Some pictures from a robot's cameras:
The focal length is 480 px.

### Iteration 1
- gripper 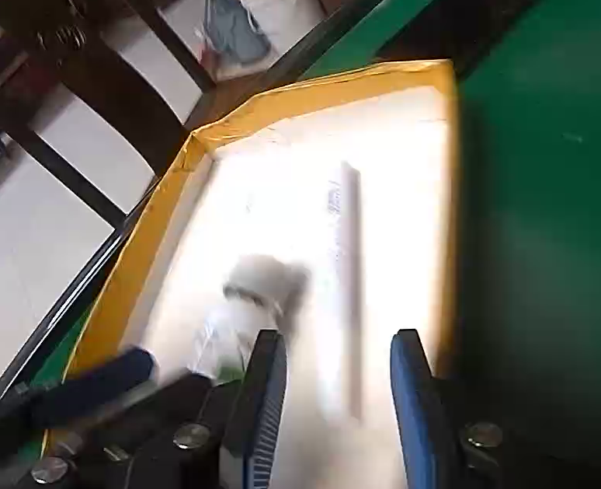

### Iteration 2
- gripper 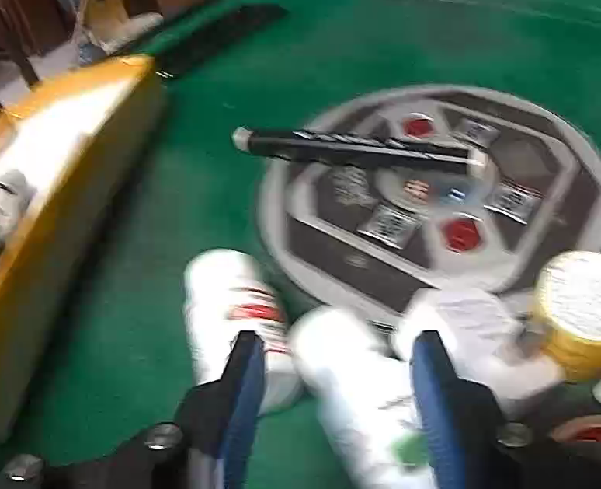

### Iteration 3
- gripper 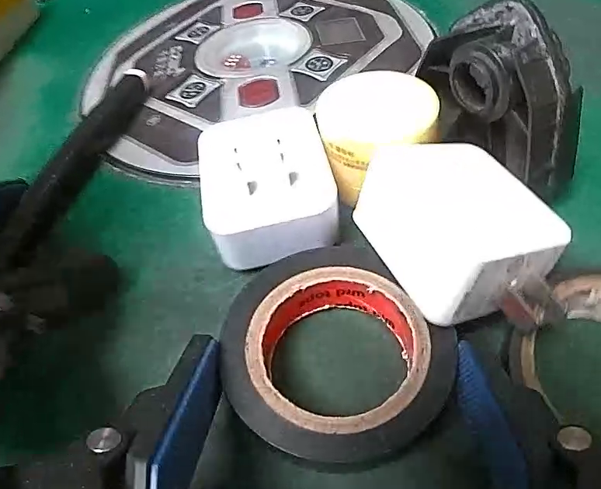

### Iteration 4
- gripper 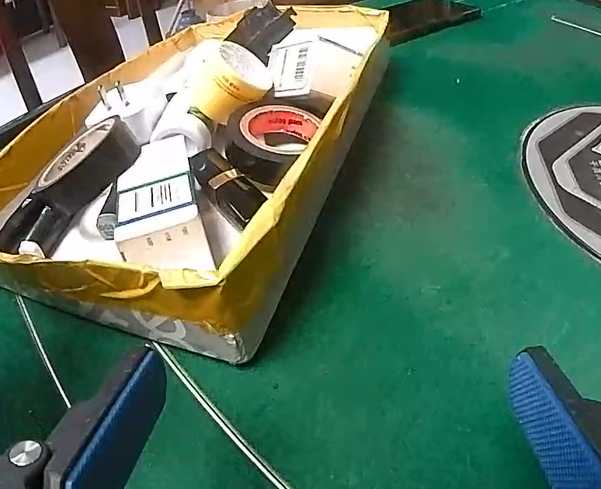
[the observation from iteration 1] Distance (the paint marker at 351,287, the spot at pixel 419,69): 12 cm
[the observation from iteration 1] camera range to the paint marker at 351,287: 22 cm
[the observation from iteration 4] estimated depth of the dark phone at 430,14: 43 cm
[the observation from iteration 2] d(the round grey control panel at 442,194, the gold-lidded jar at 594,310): 11 cm
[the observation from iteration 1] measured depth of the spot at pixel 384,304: 21 cm
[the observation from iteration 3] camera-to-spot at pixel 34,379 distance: 14 cm
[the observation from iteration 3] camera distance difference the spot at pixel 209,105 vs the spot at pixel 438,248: 10 cm
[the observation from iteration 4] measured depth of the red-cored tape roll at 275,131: 25 cm
